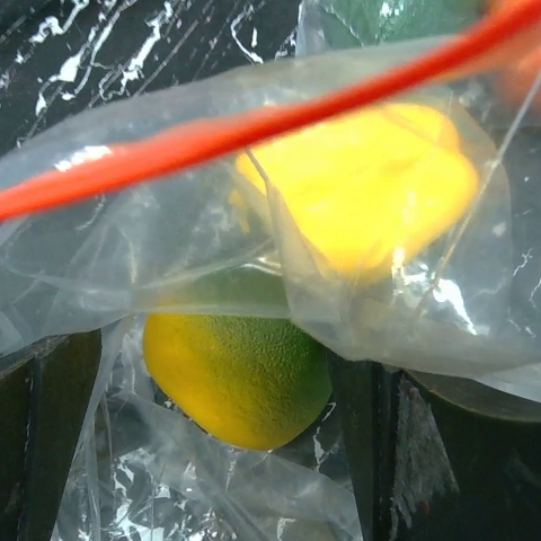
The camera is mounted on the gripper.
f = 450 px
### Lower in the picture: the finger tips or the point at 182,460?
In the picture, the point at 182,460 appears lower than the finger tips.

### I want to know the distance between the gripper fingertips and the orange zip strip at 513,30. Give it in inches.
Around 6.3 inches, I'd say.

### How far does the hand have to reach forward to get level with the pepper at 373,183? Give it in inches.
2.1 inches along the approach axis.

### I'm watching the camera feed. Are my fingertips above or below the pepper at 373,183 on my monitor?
The fingertips appear below the pepper at 373,183 in the picture.

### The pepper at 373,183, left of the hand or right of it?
I'd say right.

